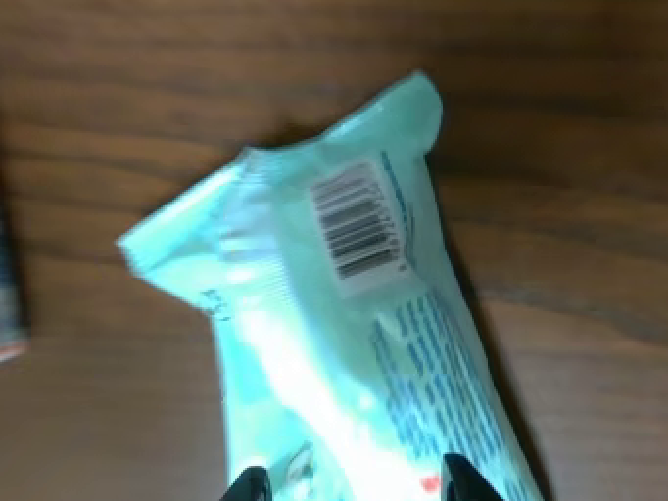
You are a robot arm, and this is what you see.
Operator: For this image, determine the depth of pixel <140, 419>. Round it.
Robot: I'd say 7 inches.
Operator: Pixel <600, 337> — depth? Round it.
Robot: 6 inches, roughly.
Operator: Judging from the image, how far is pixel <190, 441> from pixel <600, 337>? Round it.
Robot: My estimate is 4 inches.
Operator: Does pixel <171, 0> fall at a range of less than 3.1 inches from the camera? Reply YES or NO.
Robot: NO
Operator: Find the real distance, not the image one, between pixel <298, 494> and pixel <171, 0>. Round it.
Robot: About 5 inches apart.
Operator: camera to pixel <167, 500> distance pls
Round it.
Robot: 7 inches.
